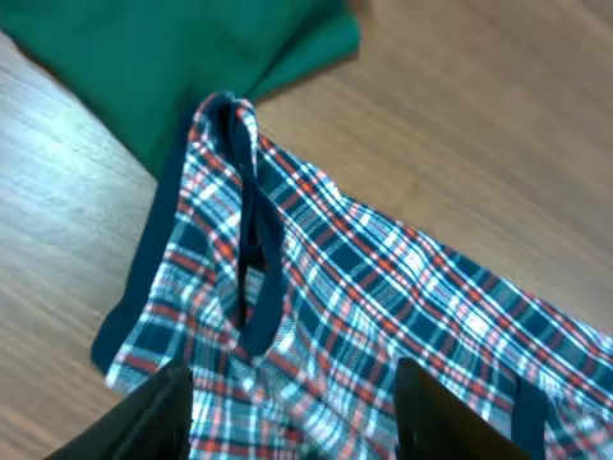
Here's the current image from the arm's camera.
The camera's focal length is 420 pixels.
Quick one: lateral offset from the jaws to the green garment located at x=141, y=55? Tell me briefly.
From here, 0.10 meters to the left.
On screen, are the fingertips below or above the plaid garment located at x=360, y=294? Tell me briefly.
The fingertips appear below the plaid garment located at x=360, y=294 in the shot.
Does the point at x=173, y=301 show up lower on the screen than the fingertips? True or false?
False.
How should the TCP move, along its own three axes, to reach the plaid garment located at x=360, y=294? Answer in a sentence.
It's 0.05 meters to the right, 0.13 meters down and 0.21 meters forward.
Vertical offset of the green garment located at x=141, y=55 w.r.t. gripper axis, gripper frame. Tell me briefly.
Approximately 0.06 meters up.
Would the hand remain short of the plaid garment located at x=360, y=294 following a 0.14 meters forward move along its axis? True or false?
true
